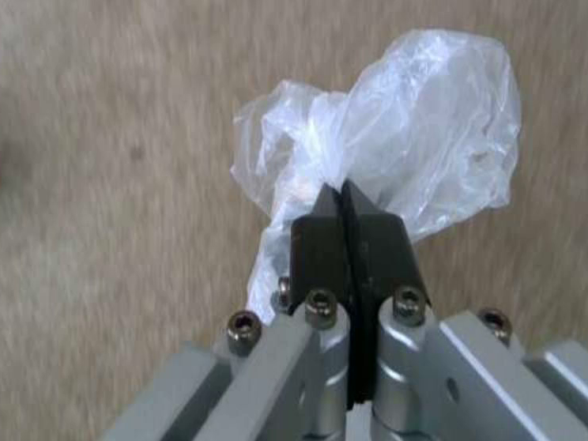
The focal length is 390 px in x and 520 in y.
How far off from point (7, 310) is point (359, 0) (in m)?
0.279

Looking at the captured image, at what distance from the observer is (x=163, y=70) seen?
0.286 meters

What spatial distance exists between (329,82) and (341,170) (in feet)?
0.375

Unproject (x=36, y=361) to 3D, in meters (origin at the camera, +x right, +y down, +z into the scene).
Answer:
(-0.149, 0.061, 0.226)

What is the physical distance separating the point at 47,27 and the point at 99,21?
5.1cm

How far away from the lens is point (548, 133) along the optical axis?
212mm

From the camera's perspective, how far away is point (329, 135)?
0.519 feet

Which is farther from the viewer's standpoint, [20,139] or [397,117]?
[20,139]

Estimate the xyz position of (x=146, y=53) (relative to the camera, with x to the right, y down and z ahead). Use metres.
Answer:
(-0.114, -0.097, 0.296)

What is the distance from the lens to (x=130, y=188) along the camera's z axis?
0.835 ft

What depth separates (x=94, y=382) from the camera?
21.4 cm

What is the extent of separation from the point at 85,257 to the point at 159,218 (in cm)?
4.9

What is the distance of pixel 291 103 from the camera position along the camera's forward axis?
0.170m

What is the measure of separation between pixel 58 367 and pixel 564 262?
0.908 feet

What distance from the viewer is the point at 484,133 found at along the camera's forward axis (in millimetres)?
159

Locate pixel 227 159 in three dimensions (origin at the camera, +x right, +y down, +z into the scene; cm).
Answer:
(-4.3, -3.0, 24.8)

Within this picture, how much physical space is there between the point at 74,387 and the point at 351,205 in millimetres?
180

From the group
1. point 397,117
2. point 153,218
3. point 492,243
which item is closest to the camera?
point 397,117

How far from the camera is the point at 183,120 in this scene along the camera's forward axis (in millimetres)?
265

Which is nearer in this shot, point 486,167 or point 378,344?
point 378,344

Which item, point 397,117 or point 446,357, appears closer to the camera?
point 446,357

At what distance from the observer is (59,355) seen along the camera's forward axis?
22.4 centimetres

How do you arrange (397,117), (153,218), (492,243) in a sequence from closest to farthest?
(397,117) → (492,243) → (153,218)
